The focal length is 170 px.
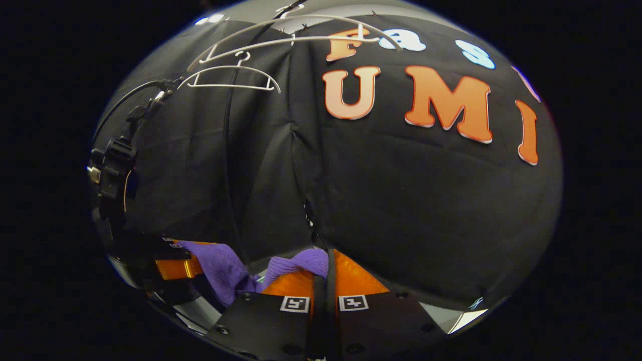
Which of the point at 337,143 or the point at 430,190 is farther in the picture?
the point at 337,143

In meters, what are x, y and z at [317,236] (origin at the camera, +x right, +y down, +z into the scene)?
(-0.031, 0.425, 1.092)

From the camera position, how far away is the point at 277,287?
8.3 centimetres

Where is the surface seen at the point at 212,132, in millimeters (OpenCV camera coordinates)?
(-563, -305, 643)

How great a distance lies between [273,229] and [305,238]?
254mm

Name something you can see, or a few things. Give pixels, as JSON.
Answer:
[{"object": "purple garment", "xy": [296, 263]}]

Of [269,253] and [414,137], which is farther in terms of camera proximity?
[269,253]

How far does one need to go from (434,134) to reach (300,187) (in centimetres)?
84.9

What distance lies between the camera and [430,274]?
55.8cm

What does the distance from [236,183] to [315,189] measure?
19.10 inches

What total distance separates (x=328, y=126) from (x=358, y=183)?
388 millimetres

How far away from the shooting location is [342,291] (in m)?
0.078

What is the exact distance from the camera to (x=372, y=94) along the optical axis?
1.998 ft

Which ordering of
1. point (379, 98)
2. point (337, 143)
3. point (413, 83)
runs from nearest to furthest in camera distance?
1. point (413, 83)
2. point (379, 98)
3. point (337, 143)

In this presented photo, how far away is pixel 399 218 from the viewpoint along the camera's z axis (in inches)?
25.76

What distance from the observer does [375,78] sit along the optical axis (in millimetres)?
576

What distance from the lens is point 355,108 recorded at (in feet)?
2.262

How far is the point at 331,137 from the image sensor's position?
83.1 centimetres
